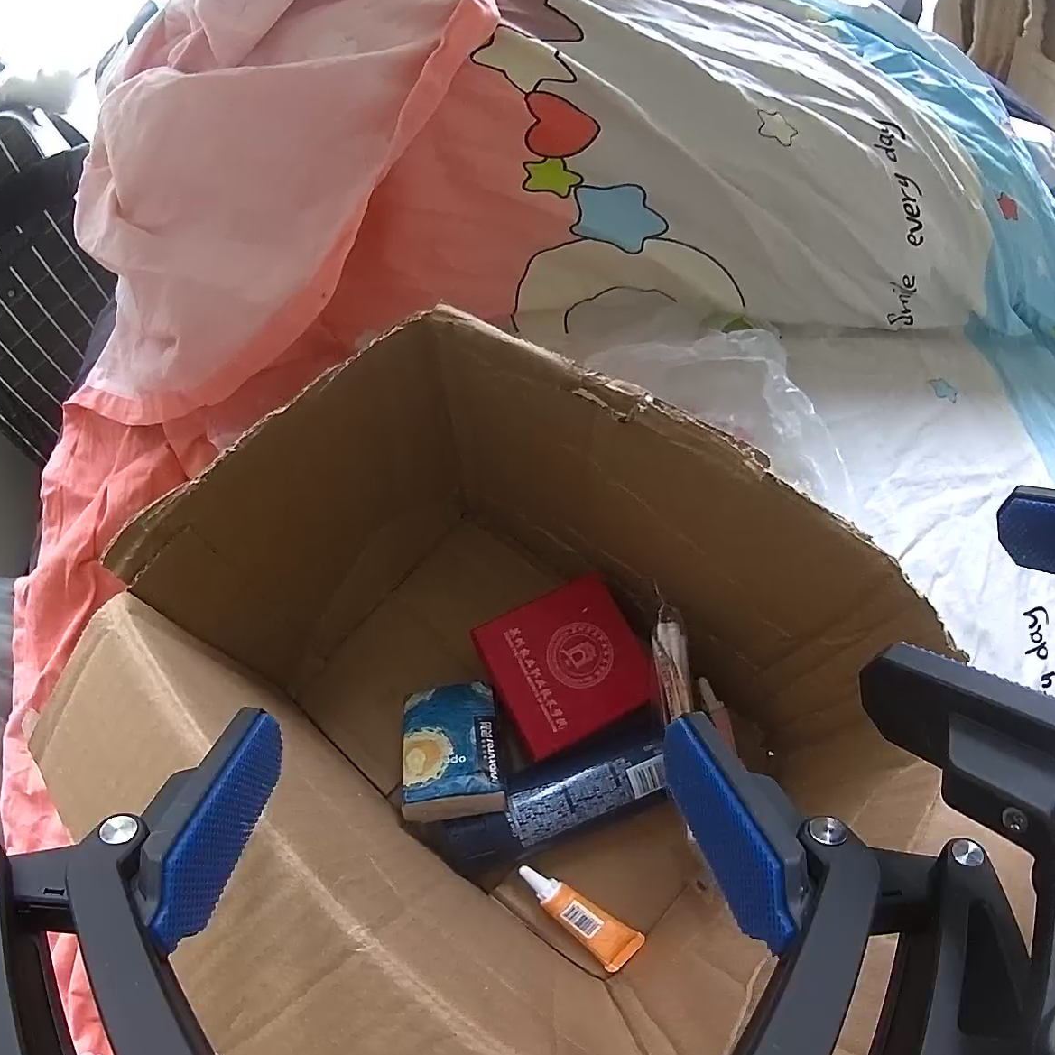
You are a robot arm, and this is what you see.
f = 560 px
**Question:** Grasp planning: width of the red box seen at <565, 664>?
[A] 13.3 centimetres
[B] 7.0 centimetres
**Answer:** B

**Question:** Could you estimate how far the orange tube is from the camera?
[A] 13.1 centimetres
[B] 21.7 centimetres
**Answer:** B

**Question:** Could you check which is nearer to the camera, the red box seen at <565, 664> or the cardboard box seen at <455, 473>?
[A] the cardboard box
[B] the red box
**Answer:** B

